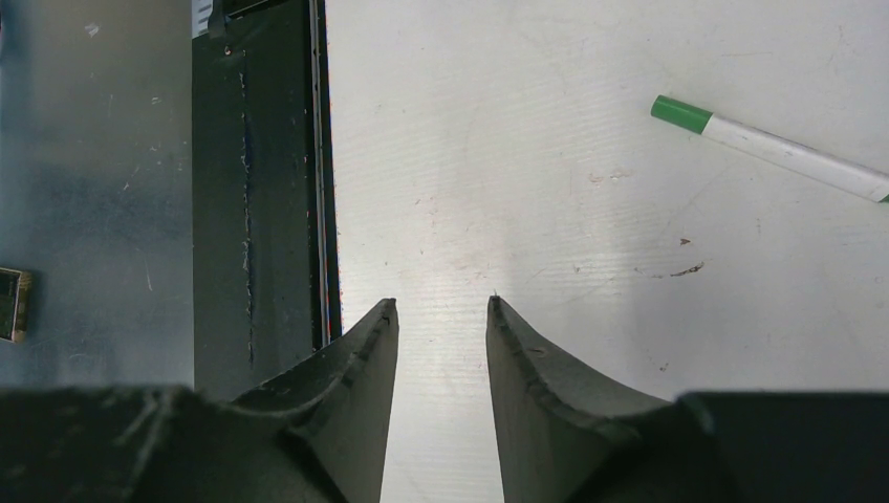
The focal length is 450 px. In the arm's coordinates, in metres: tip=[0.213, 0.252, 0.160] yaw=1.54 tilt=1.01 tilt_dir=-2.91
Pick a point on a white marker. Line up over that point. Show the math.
White marker: pixel (841, 173)
Spot straight below the gripper: (533, 300)
Error right in the image ≈ 0.158 m
Error up in the image ≈ 0.063 m
Image right, in the arm's axes = (cos(yaw), sin(yaw)) = (cos(1.54), sin(1.54)) = (0.031, 1.000)
Image up, in the arm's axes = (-sin(yaw), cos(yaw)) = (-1.000, 0.031)
Move = error right × image right + error up × image up = 0.158 × (0.031, 1.000) + 0.063 × (-1.000, 0.031) = (-0.058, 0.160) m
Target = tip + move = (0.213, 0.252) + (-0.058, 0.160) = (0.155, 0.412) m
Length of the move = √((-0.058)² + 0.160²) = 0.170 m
Already lined up (within 0.02 m)? 0.170 ≥ 0.02, so no
